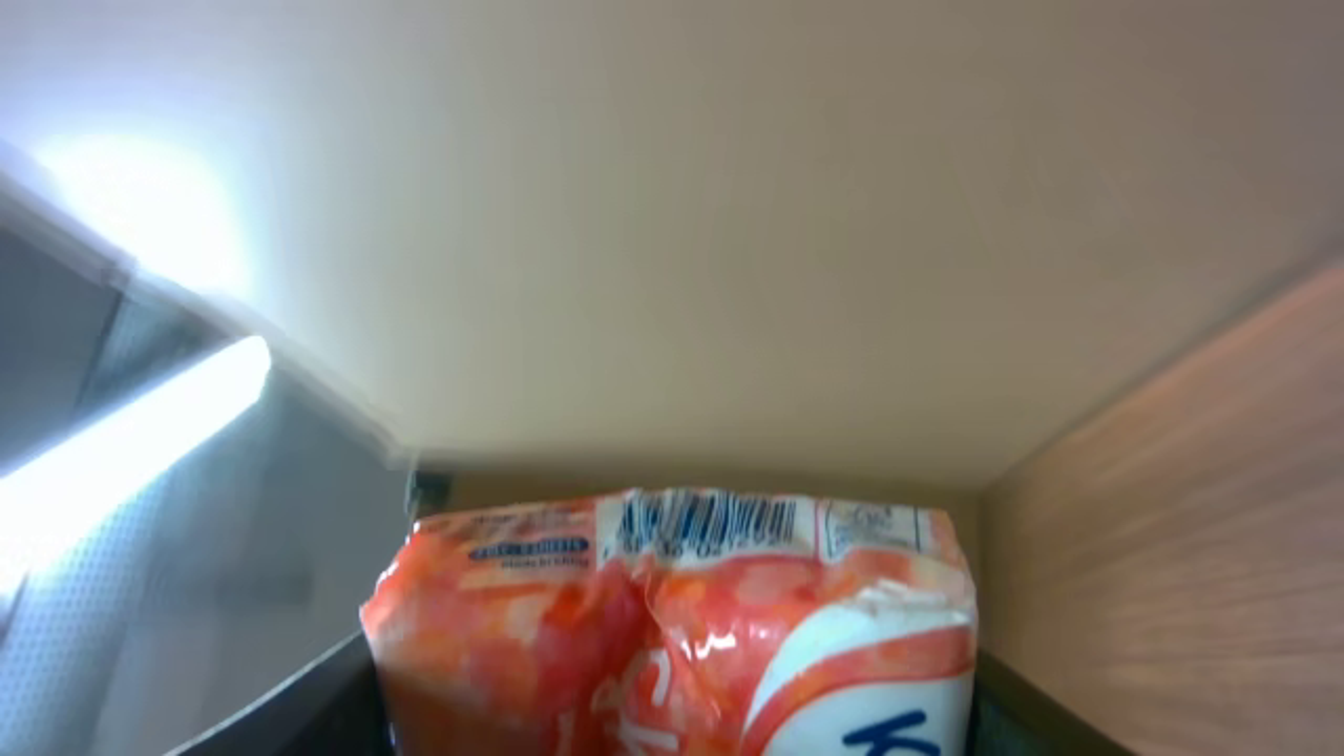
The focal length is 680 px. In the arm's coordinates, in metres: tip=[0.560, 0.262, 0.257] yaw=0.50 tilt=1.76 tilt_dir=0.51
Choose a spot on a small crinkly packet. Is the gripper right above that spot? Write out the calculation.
Small crinkly packet: pixel (679, 620)
Going straight down, the gripper lands: right of the image
Gap right in the image ≈ -0.015 m
Gap up in the image ≈ -0.017 m
Image right, in the arm's axes = (cos(yaw), sin(yaw)) = (cos(0.50), sin(0.50)) = (0.878, 0.479)
Image up, in the arm's axes = (-sin(yaw), cos(yaw)) = (-0.479, 0.878)
Move = gap right · image right + gap up · image up = -0.015 · (0.878, 0.479) + (-0.017) · (-0.479, 0.878) = (-0.005, -0.022) m
New position = tip + move = (0.560, 0.262) + (-0.005, -0.022) = (0.555, 0.240) m
Length of the move = √((-0.005)² + (-0.022)²) = 0.023 m
Lined up (within 0.02 m)? 0.023 ≥ 0.02, so no
